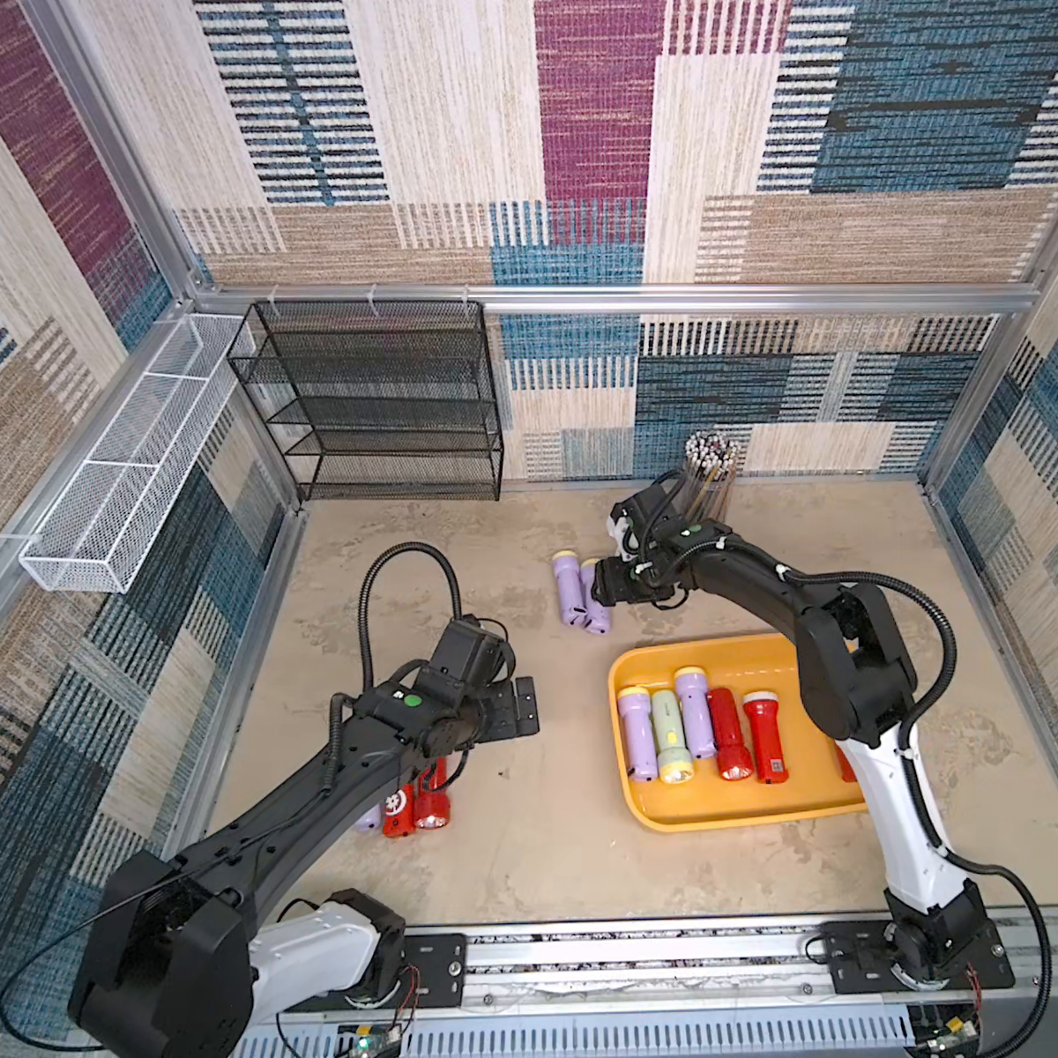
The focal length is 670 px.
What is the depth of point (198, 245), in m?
0.91
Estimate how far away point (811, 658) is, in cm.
61.2
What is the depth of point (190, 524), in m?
0.96
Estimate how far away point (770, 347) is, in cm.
106.0
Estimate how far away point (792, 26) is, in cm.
72.1
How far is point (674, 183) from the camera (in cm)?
85.1
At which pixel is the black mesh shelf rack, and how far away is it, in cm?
(361, 394), 111.0 cm
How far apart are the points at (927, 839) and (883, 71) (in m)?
0.83
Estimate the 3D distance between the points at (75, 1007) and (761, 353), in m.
1.06
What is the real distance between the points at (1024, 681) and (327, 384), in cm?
118.6
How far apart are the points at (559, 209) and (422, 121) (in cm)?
19.0
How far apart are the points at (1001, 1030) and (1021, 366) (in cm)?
87.1
